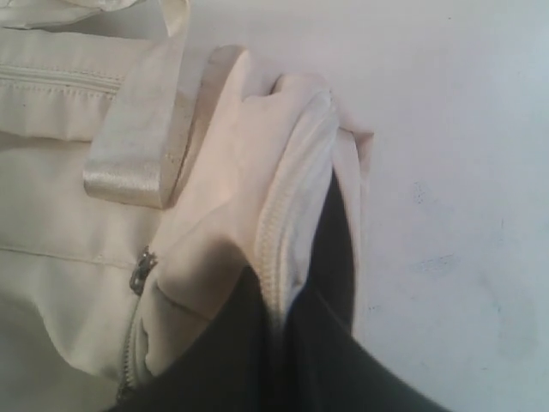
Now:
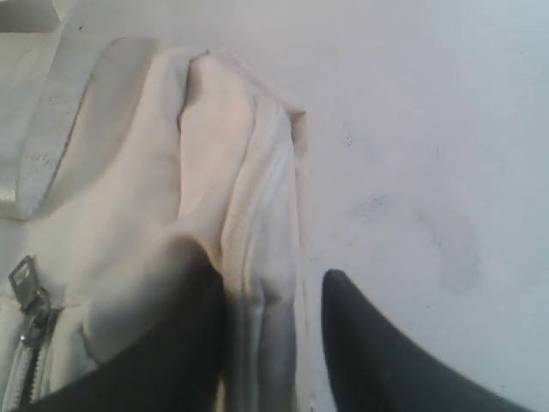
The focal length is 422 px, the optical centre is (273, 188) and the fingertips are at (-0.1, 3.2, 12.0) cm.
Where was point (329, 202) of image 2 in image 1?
[396, 253]
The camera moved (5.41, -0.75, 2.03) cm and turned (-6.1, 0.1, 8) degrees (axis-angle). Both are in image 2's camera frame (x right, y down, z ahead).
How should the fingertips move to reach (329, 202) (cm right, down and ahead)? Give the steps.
Same point in image 1: (396, 253)
Lens distortion: small
Without the rotation = (396, 253) rotated by (6.1, -0.1, -8) degrees = (399, 190)
Disparity in x = 399 - 329 = 70 px
Pixels from centre = 399 - 273 = 126 px
Depth = (focal length × move right - pixels from centre × move ahead) / disparity = (422 × 5.41 - 126 × 2.03) / 70 = (2283.02 - 255.78) / 70 = 2027.24 / 70 = 29.0 cm
Right of the camera = (x - centre x) × depth / focal length = (329 - 273) × 29.0 / 422 = 3.8 cm
Down from the camera = (y - centre y) × depth / focal length = (202 - 188) × 29.0 / 422 = 1.0 cm
From the fingertips = (right, down, depth) - fingertips = (3.8, 1.0, 29.0) - (-0.1, 3.2, 12.0) = (3.9, -2.2, 17.0) cm
Between the fingers? no
